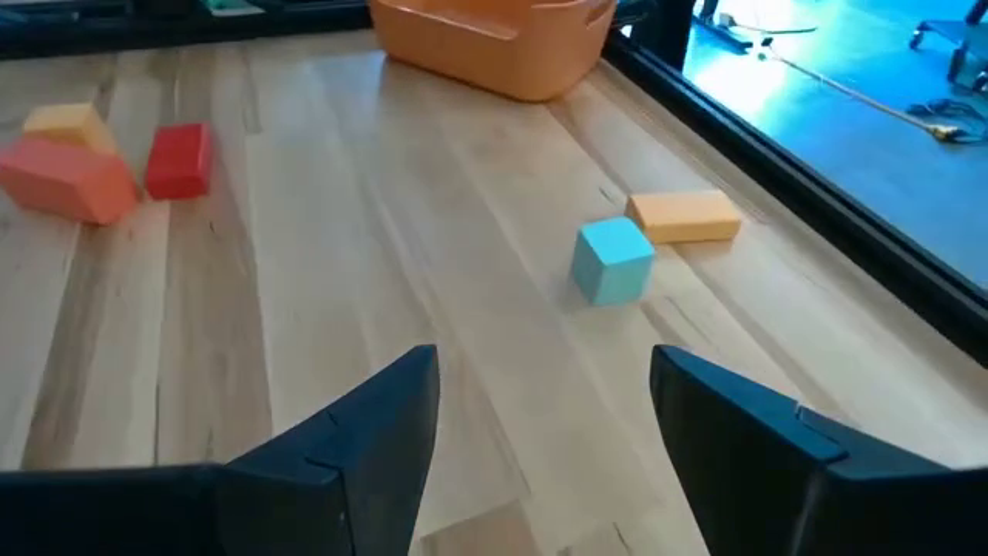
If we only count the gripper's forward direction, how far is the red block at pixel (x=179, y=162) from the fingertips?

20.9 cm

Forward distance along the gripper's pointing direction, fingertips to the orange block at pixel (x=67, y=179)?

16.4 cm

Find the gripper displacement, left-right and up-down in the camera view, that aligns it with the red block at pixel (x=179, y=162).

20.6 cm to the left, 1.6 cm up

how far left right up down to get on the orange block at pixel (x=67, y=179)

23.8 cm to the left, 1.3 cm up

